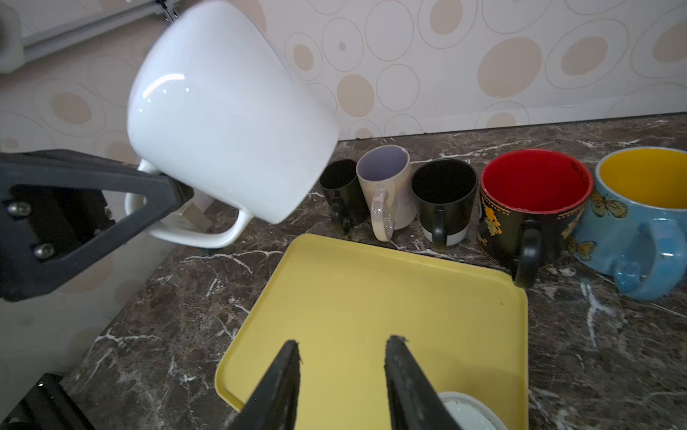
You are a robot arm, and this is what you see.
Q1. Which way, right or left in the image, would the white mug at pixel [227, 124] be shoved if the black mug at pixel [444, 181] were pushed straight into it?
A1. Left.

Q2. If the white mug at pixel [227, 124] and the black mug at pixel [444, 181] swapped places, which one would move rightward in the picture, the white mug at pixel [227, 124] or the black mug at pixel [444, 181]?
A2. The white mug.

Q3. Would it be accurate to say the white mug at pixel [227, 124] is farther from the camera than the black mug at pixel [444, 181]?
A3. No.

Q4. A shout from the camera bounces off each object. Which of the black mug at pixel [444, 181] or the white mug at pixel [227, 124] sends its echo back quicker?
A4. The white mug.

